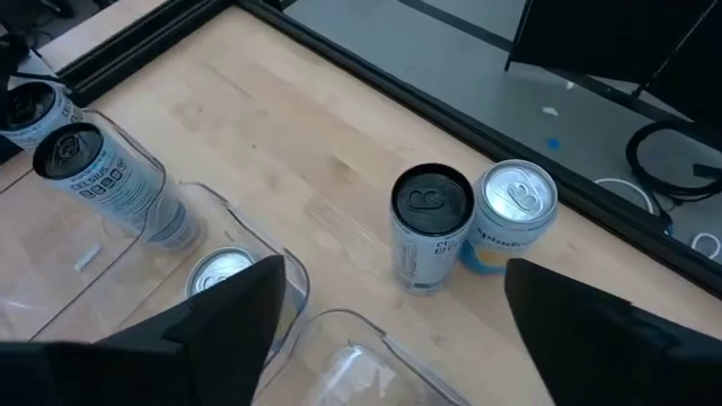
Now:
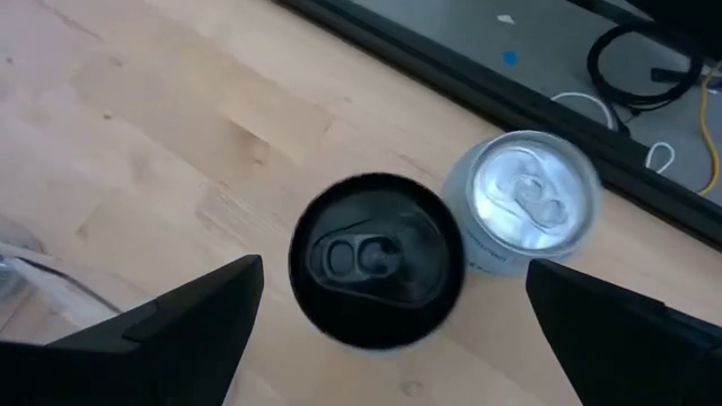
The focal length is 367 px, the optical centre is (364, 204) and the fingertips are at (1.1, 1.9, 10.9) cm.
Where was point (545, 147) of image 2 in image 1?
[530, 170]
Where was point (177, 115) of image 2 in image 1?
[299, 149]
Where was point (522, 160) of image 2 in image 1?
[516, 175]
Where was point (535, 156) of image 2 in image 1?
[523, 174]
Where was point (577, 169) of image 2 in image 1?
[548, 183]
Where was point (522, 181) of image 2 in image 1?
[514, 185]
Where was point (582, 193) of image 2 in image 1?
[549, 195]
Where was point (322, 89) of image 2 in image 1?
[396, 142]
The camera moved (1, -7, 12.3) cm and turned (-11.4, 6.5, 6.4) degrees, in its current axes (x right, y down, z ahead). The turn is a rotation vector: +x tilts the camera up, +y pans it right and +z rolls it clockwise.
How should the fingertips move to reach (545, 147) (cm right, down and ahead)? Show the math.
Same point in image 1: (530, 170)
Lens distortion: small
Without the rotation = (530, 170) rotated by (11.4, -6.5, -6.4) degrees = (479, 81)
Parallax in x = 479 - 545 = -66 px
Pixels from centre = 479 - 364 = 115 px
Depth = (focal length × move right - pixels from centre × move ahead) / parallax = (367 × 1 - 115 × 12.3) / (-66) = (367 - 1414.5) / (-66) = -1047.5 / (-66) = 15.9 cm
Right of the camera = (x - centre x) × depth / focal length = (545 - 364) × 15.9 / 367 = 7.8 cm
Down from the camera = (y - centre y) × depth / focal length = (147 - 204) × 15.9 / 367 = -2.5 cm
Offset = (right, down, depth) - fingertips = (7.8, -2.5, 15.9) - (1.1, 1.9, 10.9) = (6.7, -4.4, 5.0) cm
Between the fingers? no
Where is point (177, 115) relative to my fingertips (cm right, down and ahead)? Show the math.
Same point in image 1: (299, 149)
Lens distortion: small
Without the rotation = (299, 149) rotated by (11.4, -6.5, -6.4) degrees = (240, 79)
Parallax in x = 240 - 177 = 63 px
Pixels from centre = 240 - 364 = -124 px
Depth = (focal length × move right - pixels from centre × move ahead) / parallax = (367 × 1 - (-124) × 12.3) / 63 = (367 - (-1525.2)) / 63 = 1892.2 / 63 = 30.0 cm
Right of the camera = (x - centre x) × depth / focal length = (177 - 364) × 30.0 / 367 = -15.3 cm
Down from the camera = (y - centre y) × depth / focal length = (115 - 204) × 30.0 / 367 = -7.3 cm
Offset = (right, down, depth) - fingertips = (-15.3, -7.3, 30.0) - (1.1, 1.9, 10.9) = (-16.4, -9.2, 19.1) cm
Between the fingers? no
